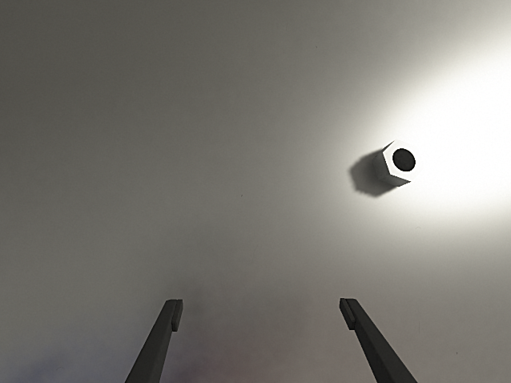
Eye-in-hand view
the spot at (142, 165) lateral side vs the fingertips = left
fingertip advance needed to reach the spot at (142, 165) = 7.0cm
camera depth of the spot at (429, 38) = 24.4cm
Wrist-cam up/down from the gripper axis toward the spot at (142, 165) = up
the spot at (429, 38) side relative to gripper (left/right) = right
